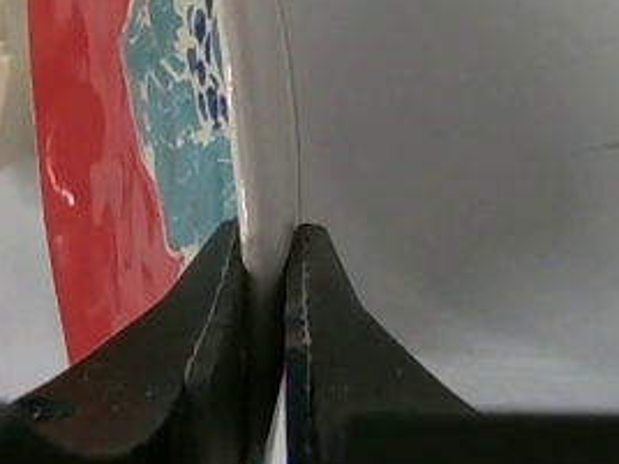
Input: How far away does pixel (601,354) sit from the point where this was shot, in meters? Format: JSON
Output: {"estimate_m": 0.235}
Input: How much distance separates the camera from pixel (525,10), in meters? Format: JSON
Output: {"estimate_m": 0.231}
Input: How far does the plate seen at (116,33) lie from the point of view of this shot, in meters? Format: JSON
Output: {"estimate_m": 0.238}
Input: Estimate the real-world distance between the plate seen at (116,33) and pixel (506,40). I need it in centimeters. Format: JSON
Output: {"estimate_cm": 10.4}
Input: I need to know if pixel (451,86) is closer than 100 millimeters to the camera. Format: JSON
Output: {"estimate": false}
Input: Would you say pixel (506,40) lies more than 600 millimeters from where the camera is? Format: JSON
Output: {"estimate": false}
